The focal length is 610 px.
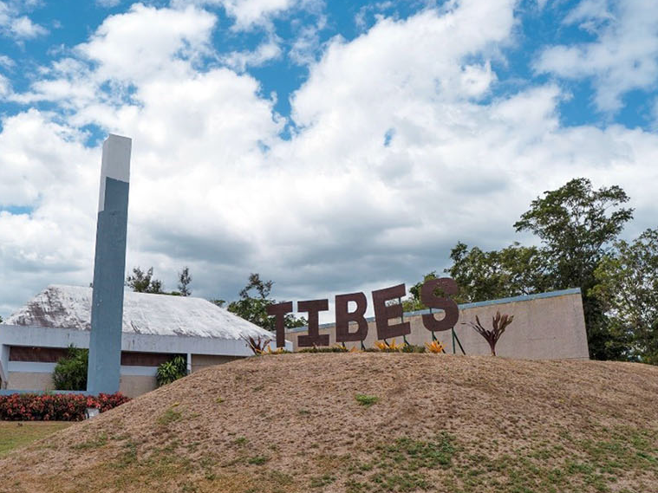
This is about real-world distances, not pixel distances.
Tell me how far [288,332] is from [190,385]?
2327 centimetres

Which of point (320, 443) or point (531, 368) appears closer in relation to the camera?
point (320, 443)

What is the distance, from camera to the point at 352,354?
17664mm

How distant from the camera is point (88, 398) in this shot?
957 inches

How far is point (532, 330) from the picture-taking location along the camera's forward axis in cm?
2756

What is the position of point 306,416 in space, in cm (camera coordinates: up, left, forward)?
(-372, 52, 1322)

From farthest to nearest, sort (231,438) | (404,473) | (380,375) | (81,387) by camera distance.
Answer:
(81,387) → (380,375) → (231,438) → (404,473)

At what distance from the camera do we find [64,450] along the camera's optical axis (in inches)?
523

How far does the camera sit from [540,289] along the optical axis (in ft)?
135

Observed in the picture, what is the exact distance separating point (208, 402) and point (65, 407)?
1313cm

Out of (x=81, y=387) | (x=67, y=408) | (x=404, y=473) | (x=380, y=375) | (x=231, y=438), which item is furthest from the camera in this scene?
(x=81, y=387)

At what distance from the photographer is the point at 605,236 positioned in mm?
40507

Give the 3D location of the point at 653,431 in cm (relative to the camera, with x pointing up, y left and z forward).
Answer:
(-399, -689, 1393)

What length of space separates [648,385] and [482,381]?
617 centimetres

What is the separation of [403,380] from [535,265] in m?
28.8

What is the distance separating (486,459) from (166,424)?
720cm

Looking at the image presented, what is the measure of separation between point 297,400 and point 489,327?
53.0 feet

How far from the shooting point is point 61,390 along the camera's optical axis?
97.3 ft

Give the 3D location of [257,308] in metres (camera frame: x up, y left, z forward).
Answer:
(-6.15, 7.03, 58.83)

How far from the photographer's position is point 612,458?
469 inches

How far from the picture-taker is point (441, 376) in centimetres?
1504

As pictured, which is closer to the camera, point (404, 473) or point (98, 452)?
point (404, 473)
